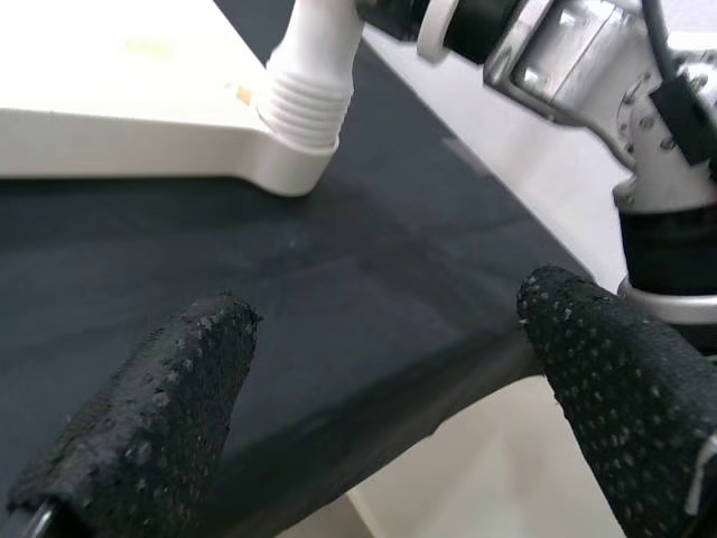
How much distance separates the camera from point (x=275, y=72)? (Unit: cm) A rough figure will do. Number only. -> 27
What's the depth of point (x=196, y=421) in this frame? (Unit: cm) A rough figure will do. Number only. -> 7
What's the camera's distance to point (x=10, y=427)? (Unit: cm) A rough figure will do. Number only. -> 17
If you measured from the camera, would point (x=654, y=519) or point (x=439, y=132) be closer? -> point (x=654, y=519)
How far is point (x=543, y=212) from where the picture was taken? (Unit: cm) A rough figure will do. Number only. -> 54
